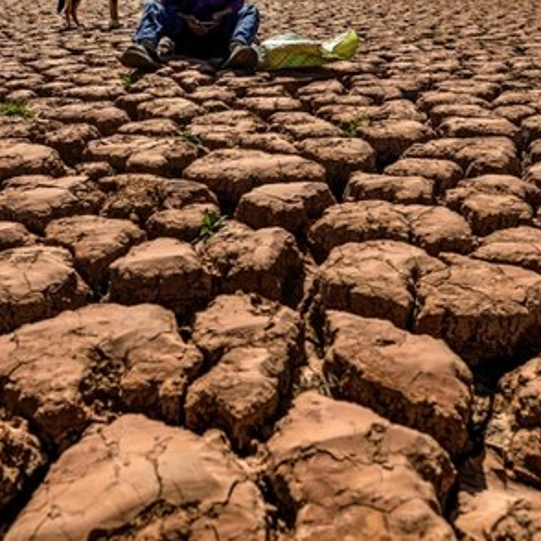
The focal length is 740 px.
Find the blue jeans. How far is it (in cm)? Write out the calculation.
Position in the image: (194, 43)
Opposite edges: (137, 28), (256, 34)
Size in pixels = sqrt((256 - 137)^2 + (34 - 28)^2) = 119 px
Real size: about 68.0 cm
Depth = focal length * real size / size in pixels = 740 * 68.0 / 119 = 422.9 cm
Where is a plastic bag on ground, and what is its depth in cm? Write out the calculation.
Position in the image: (306, 50)
Opposite edges: (262, 56), (359, 45)
Size in pixels = sqrt((359 - 262)^2 + (56 - 45)^2) = 98 px
Real size: about 50.2 cm
Depth = focal length * real size / size in pixels = 740 * 50.2 / 98 = 379.1 cm
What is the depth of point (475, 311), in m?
1.771
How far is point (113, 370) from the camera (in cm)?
166.6
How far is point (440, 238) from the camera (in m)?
2.055
